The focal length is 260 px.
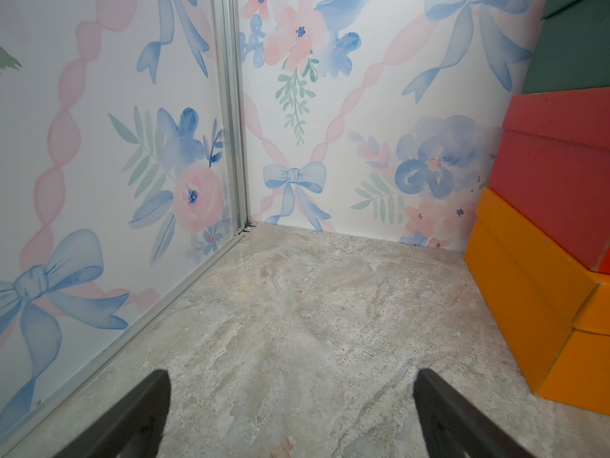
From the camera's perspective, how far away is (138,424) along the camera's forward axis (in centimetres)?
7.1

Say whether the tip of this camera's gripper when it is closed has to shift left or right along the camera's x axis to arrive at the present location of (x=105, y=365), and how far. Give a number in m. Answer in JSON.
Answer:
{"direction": "left", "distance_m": 0.199}

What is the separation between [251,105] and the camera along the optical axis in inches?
20.44

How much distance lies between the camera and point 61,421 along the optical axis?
0.20 meters

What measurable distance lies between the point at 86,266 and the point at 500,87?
0.61m

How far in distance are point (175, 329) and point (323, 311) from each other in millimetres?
177

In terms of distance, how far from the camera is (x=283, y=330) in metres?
0.29

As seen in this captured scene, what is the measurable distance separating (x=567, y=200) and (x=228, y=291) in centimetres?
37.2

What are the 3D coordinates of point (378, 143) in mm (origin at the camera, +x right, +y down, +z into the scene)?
(134, -146, 480)

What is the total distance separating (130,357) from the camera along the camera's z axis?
0.26 metres

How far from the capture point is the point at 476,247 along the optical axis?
399mm

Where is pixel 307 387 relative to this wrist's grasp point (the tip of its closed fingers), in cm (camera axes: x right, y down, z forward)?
(0.6, 8.5, 14.1)

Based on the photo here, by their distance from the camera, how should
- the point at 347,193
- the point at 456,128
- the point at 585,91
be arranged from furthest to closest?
the point at 347,193 > the point at 456,128 > the point at 585,91

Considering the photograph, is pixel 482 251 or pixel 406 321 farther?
pixel 482 251

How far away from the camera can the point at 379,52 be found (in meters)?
0.44

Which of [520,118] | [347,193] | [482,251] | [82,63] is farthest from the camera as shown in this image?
[347,193]

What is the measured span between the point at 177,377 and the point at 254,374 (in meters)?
0.07

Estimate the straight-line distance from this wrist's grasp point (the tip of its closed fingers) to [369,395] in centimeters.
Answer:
17.3

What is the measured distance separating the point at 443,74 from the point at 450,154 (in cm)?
11.9

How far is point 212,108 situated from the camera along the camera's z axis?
46.2cm

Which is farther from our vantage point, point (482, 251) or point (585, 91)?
point (482, 251)

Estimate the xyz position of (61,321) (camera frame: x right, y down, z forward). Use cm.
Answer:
(-26.6, 9.4, 26.6)

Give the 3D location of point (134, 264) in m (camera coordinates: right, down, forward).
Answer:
(-0.237, 0.046, 0.345)

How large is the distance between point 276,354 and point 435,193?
1.282ft

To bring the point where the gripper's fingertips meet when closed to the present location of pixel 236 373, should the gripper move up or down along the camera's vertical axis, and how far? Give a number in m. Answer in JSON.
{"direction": "down", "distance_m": 0.079}

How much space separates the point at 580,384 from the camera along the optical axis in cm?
22.0

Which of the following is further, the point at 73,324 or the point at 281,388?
the point at 73,324
